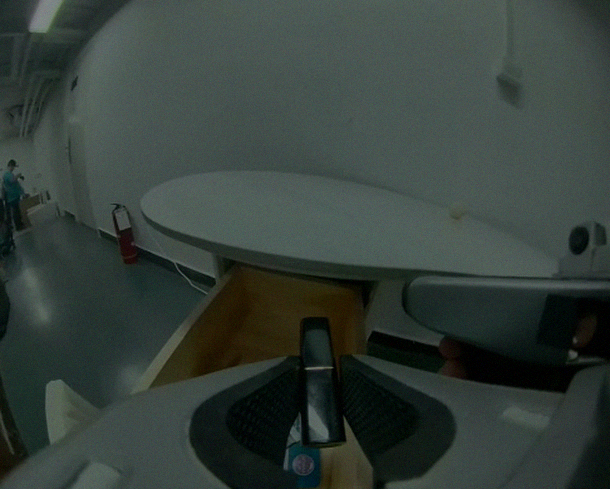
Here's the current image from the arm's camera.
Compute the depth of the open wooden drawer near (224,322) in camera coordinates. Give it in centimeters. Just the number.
29.2
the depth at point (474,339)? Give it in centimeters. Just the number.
5.6
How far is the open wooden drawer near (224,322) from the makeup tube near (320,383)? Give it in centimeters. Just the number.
24.9
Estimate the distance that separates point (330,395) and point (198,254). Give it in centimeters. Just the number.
122.1
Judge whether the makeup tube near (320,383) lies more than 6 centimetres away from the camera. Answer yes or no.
Yes
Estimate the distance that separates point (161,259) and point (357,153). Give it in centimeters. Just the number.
144.3
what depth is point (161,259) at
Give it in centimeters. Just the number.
124.0
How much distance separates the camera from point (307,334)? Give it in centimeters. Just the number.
12.2
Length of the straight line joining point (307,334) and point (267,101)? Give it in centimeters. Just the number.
83.4
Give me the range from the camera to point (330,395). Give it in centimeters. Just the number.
9.1
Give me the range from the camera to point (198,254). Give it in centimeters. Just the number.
110.6
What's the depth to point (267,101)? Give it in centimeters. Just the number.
65.8
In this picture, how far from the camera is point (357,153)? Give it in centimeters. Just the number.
63.3
